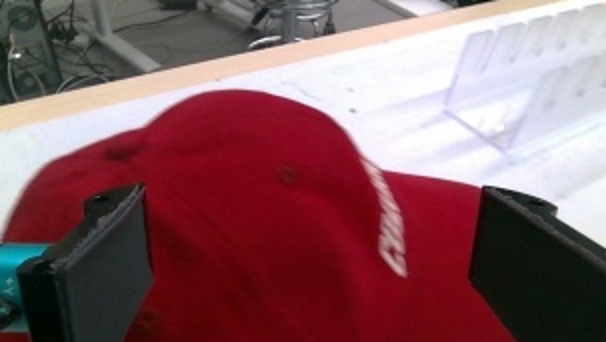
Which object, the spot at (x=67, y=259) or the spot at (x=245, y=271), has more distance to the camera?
the spot at (x=245, y=271)
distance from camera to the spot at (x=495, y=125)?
approx. 37.6 centimetres
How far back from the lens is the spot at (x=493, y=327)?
approx. 20.2 centimetres
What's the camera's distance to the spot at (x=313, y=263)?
approx. 14.4 centimetres
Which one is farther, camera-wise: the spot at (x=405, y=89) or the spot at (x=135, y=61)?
the spot at (x=135, y=61)
